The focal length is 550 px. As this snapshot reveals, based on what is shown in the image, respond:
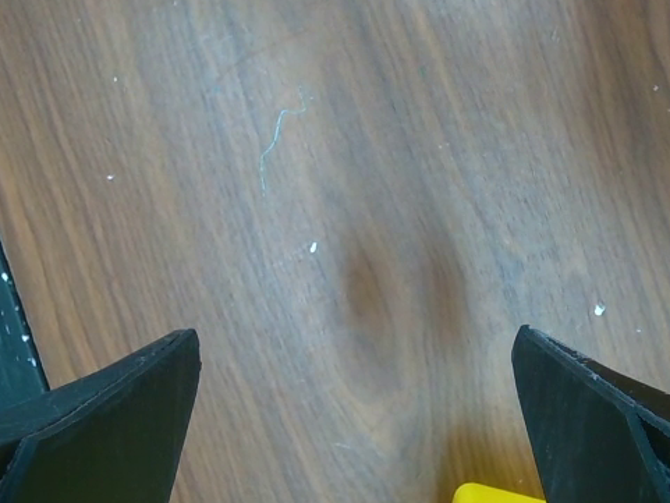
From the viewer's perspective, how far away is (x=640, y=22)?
24.5cm

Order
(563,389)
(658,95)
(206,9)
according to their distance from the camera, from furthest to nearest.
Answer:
(206,9)
(658,95)
(563,389)

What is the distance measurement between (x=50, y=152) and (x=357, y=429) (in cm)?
21.2

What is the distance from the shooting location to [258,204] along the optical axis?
0.28 metres

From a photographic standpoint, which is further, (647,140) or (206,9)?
(206,9)

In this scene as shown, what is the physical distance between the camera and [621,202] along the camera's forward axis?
25.0cm

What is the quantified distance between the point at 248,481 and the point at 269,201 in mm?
146

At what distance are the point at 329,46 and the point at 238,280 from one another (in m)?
0.12

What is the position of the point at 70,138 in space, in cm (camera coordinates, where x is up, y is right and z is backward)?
(5.8, -13.5, -28.8)

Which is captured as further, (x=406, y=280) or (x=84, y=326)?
(x=84, y=326)

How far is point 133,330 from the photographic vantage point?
0.945ft

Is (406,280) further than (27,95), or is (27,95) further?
(27,95)

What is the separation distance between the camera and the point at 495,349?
0.26m

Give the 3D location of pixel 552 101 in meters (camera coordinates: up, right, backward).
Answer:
(0.070, 0.101, -0.252)

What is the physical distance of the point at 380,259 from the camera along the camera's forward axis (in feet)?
0.88

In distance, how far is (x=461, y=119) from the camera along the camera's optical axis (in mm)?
259

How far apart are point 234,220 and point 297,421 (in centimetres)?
10.7

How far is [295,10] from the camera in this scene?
268 millimetres

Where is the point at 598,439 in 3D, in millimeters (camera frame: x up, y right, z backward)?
(-33, 47, -93)

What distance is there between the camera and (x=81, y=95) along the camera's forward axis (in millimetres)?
286

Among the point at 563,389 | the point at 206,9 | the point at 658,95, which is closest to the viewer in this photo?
the point at 563,389

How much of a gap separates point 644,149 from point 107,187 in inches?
10.32

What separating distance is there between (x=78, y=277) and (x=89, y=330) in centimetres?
2.8
